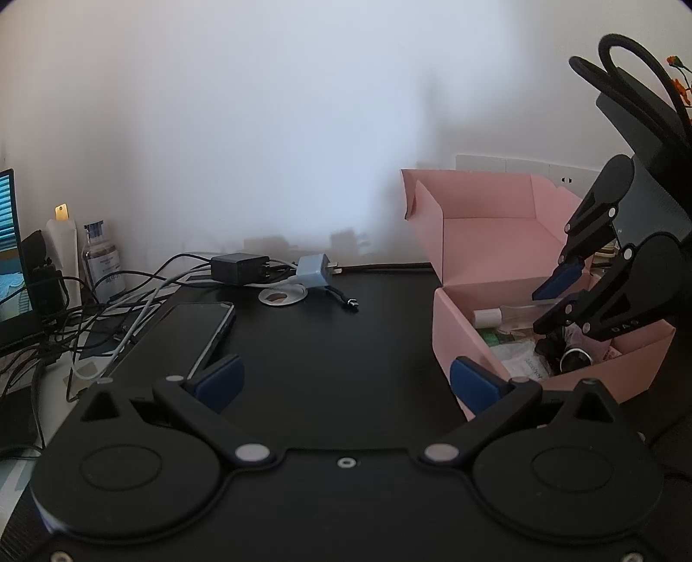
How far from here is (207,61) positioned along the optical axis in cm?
35.9

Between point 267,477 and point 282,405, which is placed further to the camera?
point 282,405

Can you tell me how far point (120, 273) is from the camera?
0.43 metres

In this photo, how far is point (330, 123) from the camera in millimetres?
406

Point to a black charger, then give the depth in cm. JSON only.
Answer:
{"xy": [238, 268], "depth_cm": 37.2}

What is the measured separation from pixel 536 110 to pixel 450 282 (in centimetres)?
38.2

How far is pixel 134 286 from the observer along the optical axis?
466mm

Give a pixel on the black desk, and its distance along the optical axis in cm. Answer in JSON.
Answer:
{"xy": [325, 346], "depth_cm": 27.8}

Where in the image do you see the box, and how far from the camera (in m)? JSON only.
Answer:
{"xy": [467, 342], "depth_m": 0.177}

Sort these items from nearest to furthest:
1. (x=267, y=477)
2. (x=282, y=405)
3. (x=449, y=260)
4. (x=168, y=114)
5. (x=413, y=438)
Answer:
(x=267, y=477)
(x=413, y=438)
(x=282, y=405)
(x=449, y=260)
(x=168, y=114)

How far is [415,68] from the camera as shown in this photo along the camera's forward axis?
377 mm

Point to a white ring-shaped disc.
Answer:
[283,296]

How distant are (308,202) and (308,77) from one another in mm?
183

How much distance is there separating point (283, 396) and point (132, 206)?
422mm

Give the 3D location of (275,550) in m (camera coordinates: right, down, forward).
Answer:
(-0.011, 0.043, 0.037)

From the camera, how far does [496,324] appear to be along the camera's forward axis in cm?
23.6

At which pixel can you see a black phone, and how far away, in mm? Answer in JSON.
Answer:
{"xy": [203, 333], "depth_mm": 274}

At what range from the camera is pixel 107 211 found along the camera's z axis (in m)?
0.43

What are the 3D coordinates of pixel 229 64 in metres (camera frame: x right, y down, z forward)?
(-0.168, -0.312, 0.365)

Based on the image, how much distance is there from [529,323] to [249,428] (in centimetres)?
22.6

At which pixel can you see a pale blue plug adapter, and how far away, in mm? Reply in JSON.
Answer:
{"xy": [314, 270], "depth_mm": 358}

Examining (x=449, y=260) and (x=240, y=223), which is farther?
(x=240, y=223)

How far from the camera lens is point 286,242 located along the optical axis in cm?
46.4
